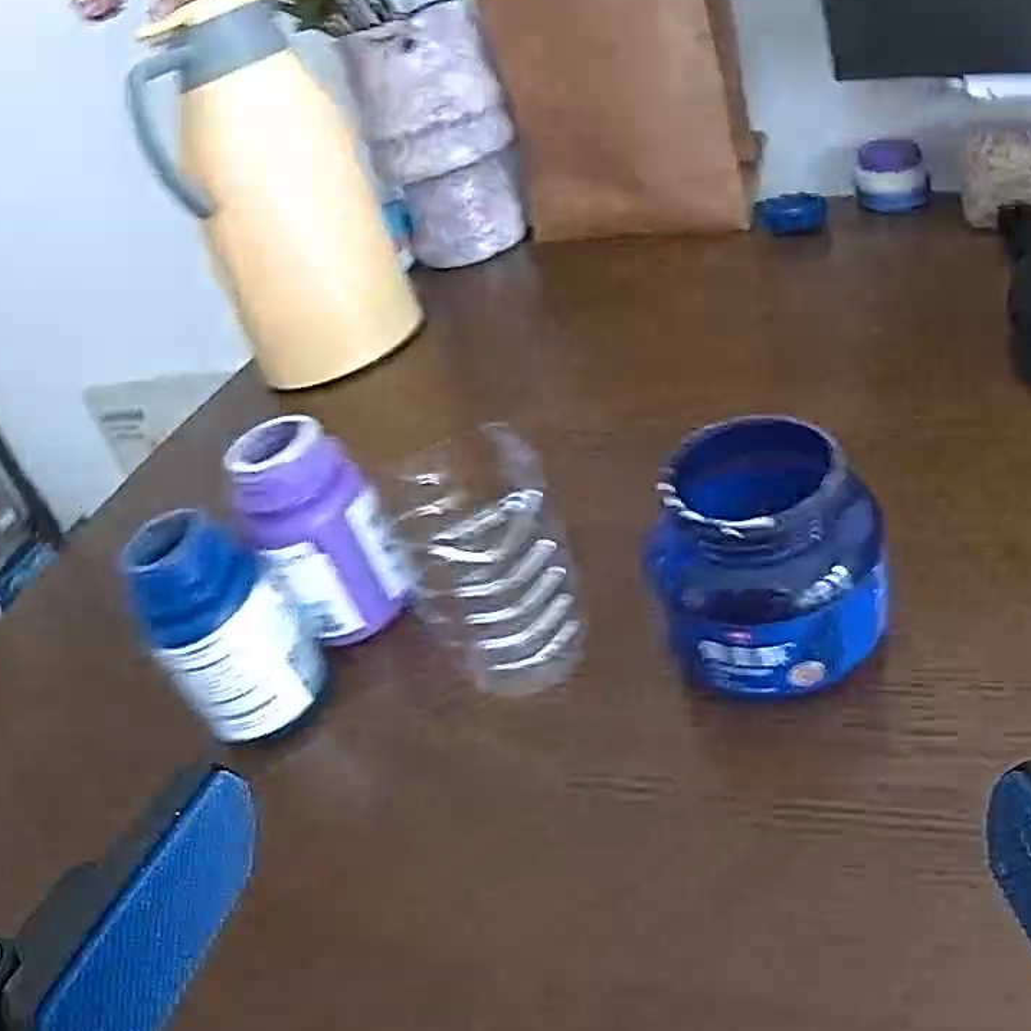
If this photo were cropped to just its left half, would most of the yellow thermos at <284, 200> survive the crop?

Yes.

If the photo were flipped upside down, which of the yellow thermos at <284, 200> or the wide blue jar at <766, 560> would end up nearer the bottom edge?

The yellow thermos.

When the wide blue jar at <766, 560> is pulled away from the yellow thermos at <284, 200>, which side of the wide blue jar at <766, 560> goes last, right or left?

Left.

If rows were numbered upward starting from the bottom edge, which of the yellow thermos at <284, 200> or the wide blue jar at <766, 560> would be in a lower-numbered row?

The wide blue jar.

